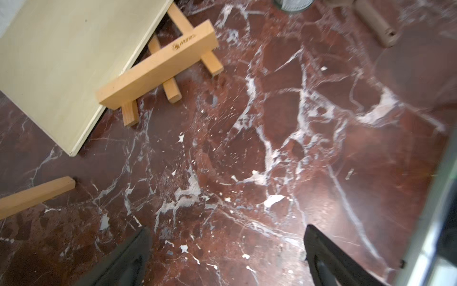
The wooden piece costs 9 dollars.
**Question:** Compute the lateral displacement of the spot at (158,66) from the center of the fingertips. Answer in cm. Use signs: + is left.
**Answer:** 9.6

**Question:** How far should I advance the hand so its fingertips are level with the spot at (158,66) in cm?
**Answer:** 18.3

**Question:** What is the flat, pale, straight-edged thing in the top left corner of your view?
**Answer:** A flat board or panel

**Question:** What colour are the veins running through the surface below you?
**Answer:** The veins are whitish.

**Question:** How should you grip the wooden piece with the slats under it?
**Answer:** Close gently across its thick bar

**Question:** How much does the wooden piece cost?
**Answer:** The wooden piece costs 9 dollars.

